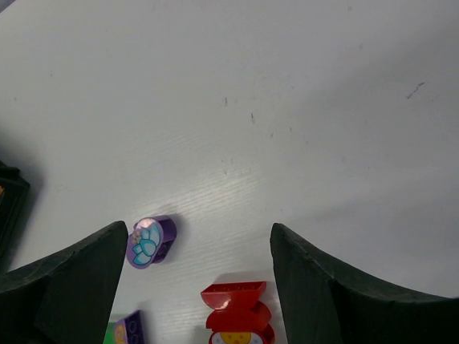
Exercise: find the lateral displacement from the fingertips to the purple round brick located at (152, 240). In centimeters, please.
5.9cm to the left
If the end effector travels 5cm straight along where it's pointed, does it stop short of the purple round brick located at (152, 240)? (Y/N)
Y
